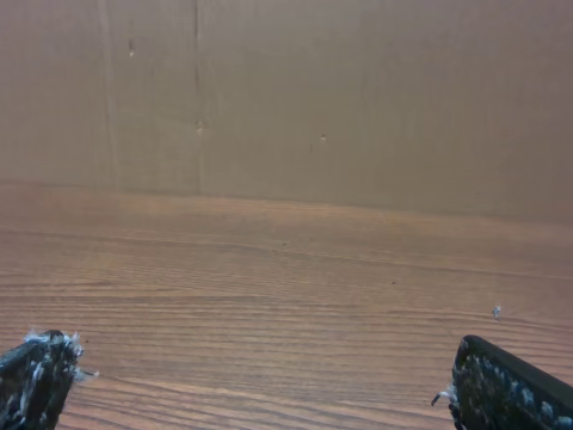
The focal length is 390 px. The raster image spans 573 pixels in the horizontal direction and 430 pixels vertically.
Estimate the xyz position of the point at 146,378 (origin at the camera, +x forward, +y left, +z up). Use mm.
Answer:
(308, 114, -132)

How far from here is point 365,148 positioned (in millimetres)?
602

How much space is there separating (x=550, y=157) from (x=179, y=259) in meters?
0.557

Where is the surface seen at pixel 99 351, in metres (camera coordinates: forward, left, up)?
(0.328, 0.163, -0.119)

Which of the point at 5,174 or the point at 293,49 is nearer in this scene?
the point at 293,49

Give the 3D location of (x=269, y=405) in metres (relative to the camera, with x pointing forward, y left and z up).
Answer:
(0.293, 0.013, -0.144)

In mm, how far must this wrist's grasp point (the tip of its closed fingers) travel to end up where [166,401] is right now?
239

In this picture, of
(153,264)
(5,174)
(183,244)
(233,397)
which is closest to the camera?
(233,397)

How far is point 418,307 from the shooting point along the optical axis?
410 mm

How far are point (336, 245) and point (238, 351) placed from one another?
8.77 inches

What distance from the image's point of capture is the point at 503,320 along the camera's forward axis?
39.9 cm

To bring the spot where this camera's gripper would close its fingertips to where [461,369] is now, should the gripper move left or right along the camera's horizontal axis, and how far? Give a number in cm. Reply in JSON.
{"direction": "right", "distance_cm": 4.7}

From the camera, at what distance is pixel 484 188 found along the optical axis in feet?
2.025

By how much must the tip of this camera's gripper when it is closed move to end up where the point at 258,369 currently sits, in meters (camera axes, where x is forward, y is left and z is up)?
(0.228, 0.019, -0.095)

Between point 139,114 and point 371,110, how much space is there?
14.10 inches

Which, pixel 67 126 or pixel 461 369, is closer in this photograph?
pixel 461 369

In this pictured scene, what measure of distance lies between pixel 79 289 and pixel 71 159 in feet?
1.060

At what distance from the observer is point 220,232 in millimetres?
534

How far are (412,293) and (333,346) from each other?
12.9cm

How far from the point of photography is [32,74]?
0.579 m

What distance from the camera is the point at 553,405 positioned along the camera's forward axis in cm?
6.7

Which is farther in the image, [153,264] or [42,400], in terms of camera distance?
[153,264]

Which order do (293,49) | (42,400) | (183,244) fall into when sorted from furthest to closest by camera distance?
(293,49)
(183,244)
(42,400)

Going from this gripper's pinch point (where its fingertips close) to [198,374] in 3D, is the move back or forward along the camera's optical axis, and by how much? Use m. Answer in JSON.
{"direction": "forward", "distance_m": 0.220}

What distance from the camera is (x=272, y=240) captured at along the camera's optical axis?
0.521 metres

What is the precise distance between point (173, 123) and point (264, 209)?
0.197 meters

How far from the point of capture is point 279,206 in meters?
0.619
